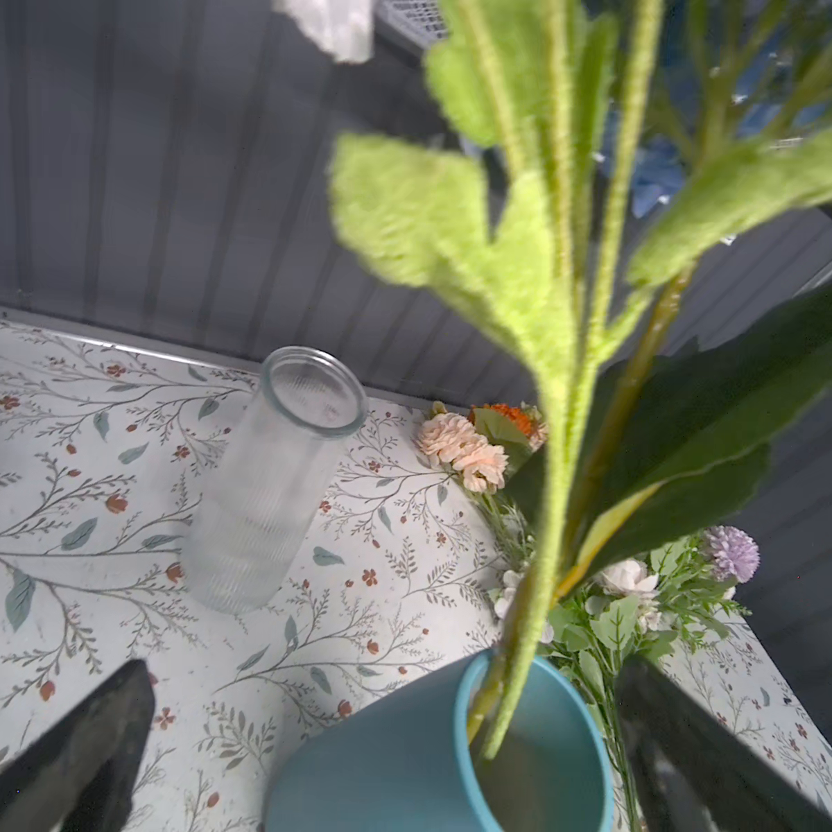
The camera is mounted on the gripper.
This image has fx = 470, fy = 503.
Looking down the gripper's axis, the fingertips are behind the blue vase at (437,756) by 0.04 m.
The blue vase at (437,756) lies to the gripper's right.
